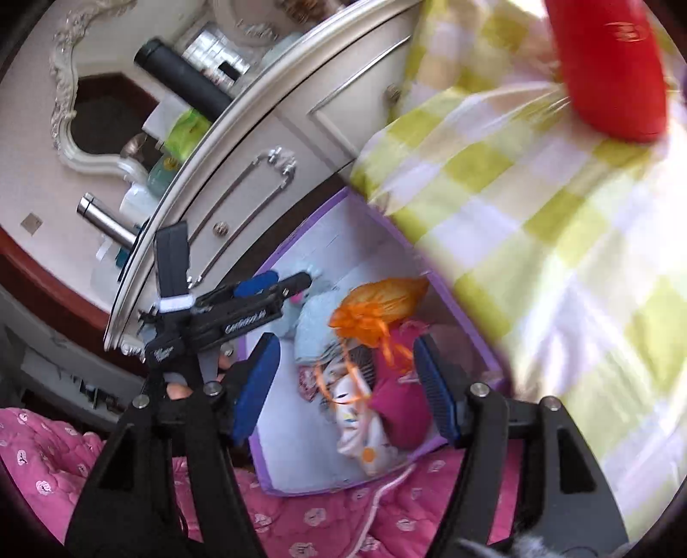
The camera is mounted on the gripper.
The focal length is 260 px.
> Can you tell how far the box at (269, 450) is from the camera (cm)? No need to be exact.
26 cm
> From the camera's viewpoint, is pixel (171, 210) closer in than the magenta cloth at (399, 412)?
nope
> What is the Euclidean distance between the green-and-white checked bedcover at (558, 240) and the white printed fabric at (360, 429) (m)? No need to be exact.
0.24 m
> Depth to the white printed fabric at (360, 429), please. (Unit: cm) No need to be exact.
22 cm
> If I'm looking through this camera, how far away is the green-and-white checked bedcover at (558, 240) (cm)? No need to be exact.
15 cm
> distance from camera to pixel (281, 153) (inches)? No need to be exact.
16 in
